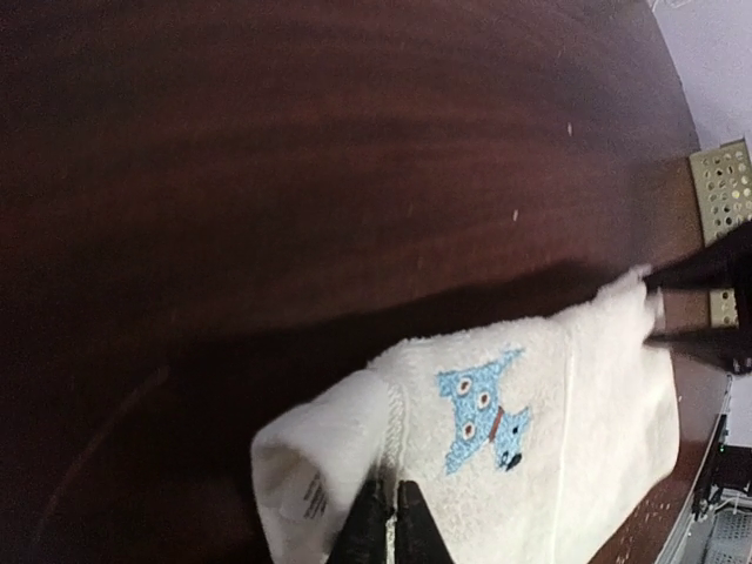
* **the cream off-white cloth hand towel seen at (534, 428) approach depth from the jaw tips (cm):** 3
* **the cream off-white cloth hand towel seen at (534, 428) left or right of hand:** right
